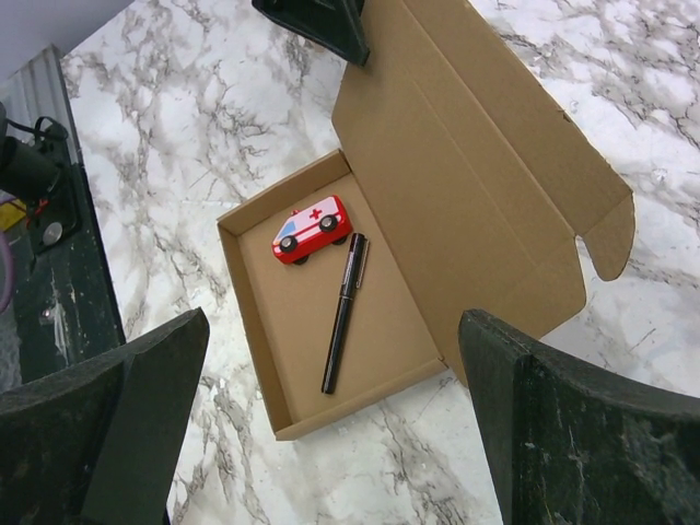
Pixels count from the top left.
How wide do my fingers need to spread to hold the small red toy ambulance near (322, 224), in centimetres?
3.8 cm.
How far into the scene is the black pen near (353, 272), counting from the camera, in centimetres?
35.0 cm.
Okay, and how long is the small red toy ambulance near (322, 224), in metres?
0.071 m.
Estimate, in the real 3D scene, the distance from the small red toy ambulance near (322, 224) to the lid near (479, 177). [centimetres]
16.2 cm.
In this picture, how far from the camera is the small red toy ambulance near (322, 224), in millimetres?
358 mm.
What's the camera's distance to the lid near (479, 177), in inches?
8.8 in.
